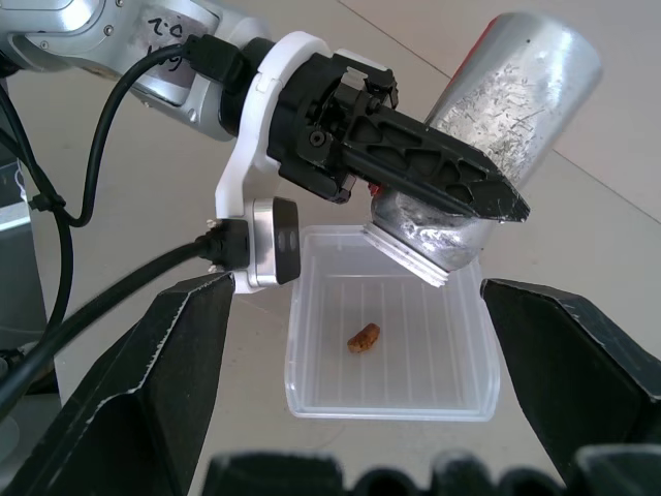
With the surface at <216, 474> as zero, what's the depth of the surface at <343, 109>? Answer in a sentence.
It's 10.5 cm farther away.

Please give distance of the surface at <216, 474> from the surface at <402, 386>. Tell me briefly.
Around 21.4 cm.

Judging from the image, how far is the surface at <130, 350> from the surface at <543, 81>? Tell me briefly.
Straight line: 15.2 cm.

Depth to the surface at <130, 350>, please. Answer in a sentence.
It's roughly 6.4 cm from the lens.

